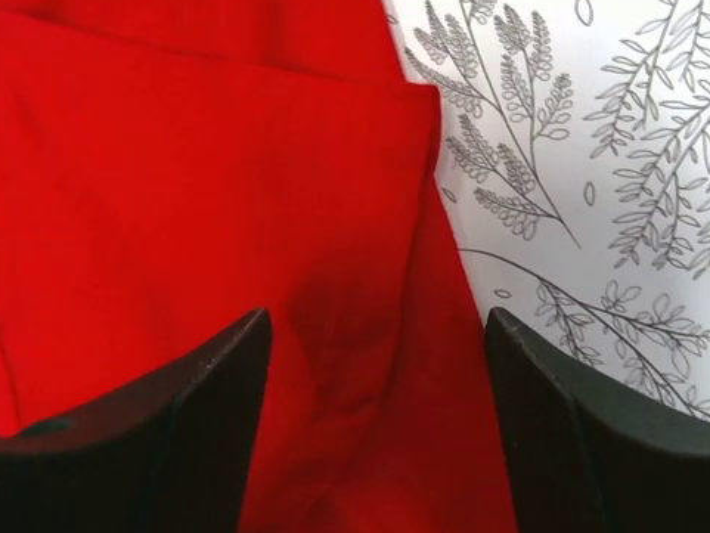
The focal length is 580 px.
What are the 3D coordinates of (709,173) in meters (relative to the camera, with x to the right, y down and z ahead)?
(0.085, -0.022, 0.133)

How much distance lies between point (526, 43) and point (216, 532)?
13.3 centimetres

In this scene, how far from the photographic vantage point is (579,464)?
78 millimetres

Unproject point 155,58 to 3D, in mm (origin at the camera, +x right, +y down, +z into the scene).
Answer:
(-61, -64, 177)

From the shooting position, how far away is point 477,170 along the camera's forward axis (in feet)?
0.503

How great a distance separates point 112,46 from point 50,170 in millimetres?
46

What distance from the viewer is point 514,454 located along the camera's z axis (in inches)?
4.61

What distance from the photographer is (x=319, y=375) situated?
0.526 feet

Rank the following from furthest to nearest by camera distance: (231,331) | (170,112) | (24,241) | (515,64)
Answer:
(24,241)
(170,112)
(515,64)
(231,331)

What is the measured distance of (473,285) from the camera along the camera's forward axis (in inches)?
6.07

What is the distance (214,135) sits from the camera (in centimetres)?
17.1

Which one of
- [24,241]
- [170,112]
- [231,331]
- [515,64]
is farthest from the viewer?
[24,241]

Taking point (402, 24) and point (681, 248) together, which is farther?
point (402, 24)

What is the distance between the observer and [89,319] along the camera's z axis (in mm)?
189

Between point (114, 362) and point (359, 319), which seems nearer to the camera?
point (359, 319)

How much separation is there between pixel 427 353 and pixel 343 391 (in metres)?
0.025

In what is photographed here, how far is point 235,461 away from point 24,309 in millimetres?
125

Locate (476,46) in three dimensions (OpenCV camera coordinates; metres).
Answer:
(0.033, -0.060, 0.153)

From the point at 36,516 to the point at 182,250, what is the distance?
125 millimetres

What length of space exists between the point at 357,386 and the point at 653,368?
7.5 cm

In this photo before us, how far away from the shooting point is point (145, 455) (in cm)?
7.4

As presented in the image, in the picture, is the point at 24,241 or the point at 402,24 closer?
the point at 402,24

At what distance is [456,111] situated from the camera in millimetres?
155
